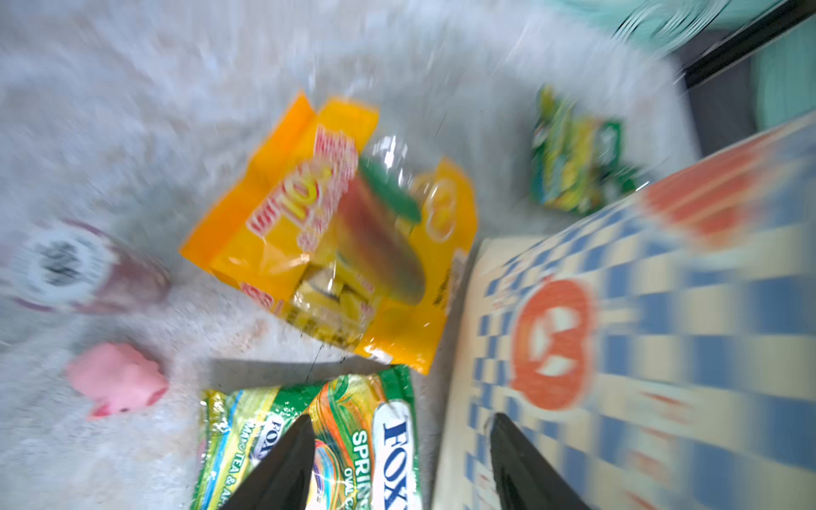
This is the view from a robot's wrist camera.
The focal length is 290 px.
Rotating the image by a half turn, which half holds the paper bag at 662,309, right or left?
Answer:
left
If every pixel's x is replaced by the image width minus x, which side of the pink pig at 117,379 does the orange packet at 336,247 land on, left or right?
Answer:
left
Which image direction, left or right, takes a centred tool toward the paper bag at 662,309?
Answer:
right
If I crop the image to keep only what lies right of the gripper, will the pink pig at 117,379 still be in the crop?
Answer:
no
When handing tools across in bottom-to-top image order, which of the orange packet at 336,247 or the pink pig at 117,379 passes over last?
Answer:
the orange packet
